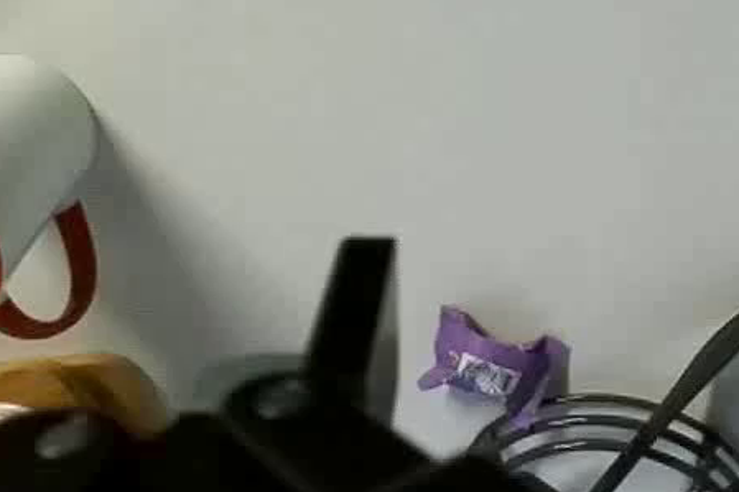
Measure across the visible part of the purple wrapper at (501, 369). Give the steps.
Actual span ~ 6.3 cm
Opposite edges: (435, 349), (556, 387)
Apparent span = sqrt((556 - 435)**2 + (387 - 349)**2) = 127 px
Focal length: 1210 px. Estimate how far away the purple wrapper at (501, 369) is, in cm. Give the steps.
Depth = focal length * actual span / apparent span = 1210 * 6.3 / 127 = 60.0 cm
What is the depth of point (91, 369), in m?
0.647
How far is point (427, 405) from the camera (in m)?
0.637
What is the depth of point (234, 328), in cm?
63.2
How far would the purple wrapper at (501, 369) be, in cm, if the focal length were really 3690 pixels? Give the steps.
Depth = focal length * actual span / apparent span = 3690 * 6.3 / 127 = 183.0 cm
